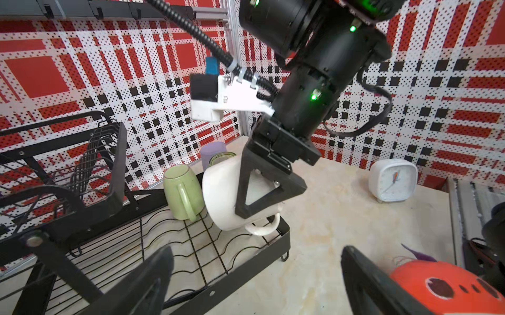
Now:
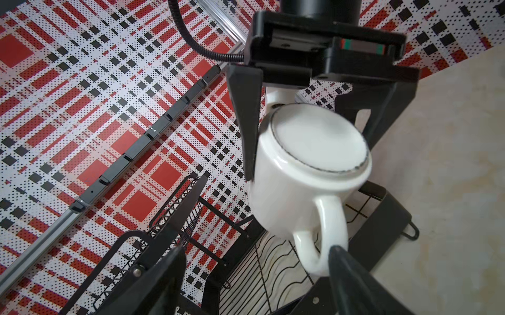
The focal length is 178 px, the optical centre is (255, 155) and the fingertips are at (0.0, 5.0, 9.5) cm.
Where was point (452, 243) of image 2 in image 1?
[301, 269]
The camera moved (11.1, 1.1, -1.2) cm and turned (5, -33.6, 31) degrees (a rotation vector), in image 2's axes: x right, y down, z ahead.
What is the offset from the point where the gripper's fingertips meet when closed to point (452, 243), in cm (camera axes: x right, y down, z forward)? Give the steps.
Match in image 1: (301, 269)
Lens distortion: small, but non-square pixels can throw off triangulation
Depth by eye ≈ 19.9 cm
Right of the camera ≈ 22.2 cm
Down from the camera ≈ 9.3 cm
Offset = (right, down, depth) - fingertips = (22.2, 9.3, 19.9) - (0.0, 5.0, 9.5) = (22.2, 4.3, 10.4) cm
If I closed now, would that point be between the fingertips? no
